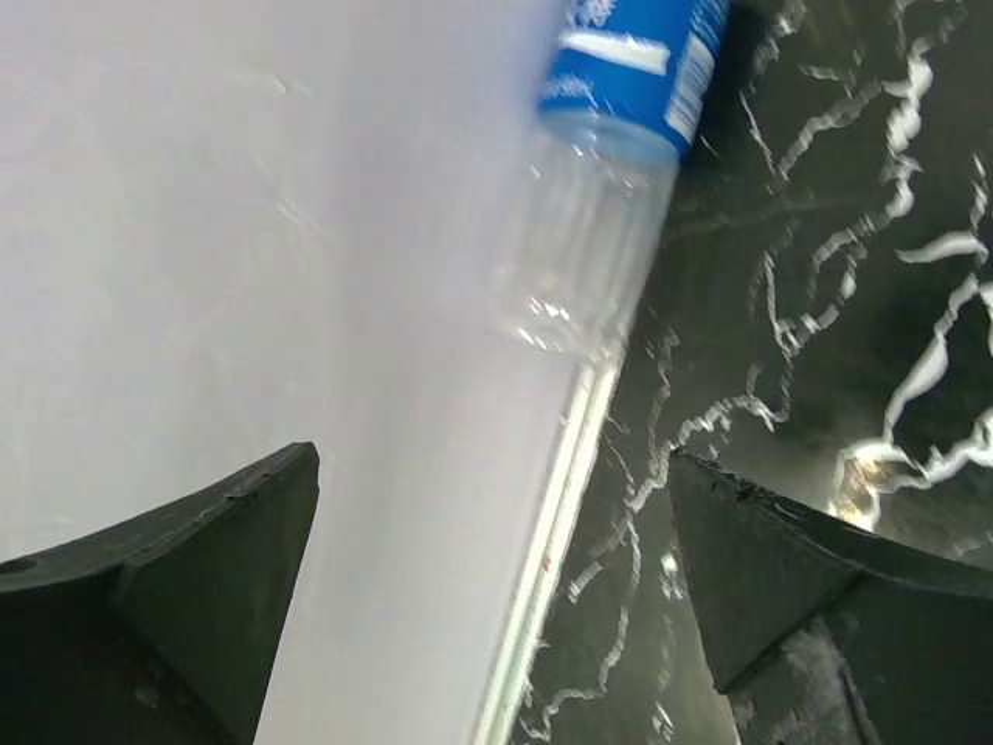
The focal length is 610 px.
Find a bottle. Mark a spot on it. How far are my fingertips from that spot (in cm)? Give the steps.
Where the fingertips would meet: at (490, 456), depth ~ 14.9 cm
Bottle: at (632, 65), depth ~ 22.5 cm
Ahead = object depth - fingertip depth = 22.5 - 14.9 = 7.6 cm
Right of the fingertips ~ 5.2 cm
Down from the fingertips ~ -13.6 cm
Straight-line distance = sqrt(ahead**2 + right**2 + down**2) = sqrt(7.6**2 + 5.2**2 + (-13.6)**2) = 16.4 cm
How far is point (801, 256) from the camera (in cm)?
23.5
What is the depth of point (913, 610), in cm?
6.1
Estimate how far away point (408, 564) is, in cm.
29.6
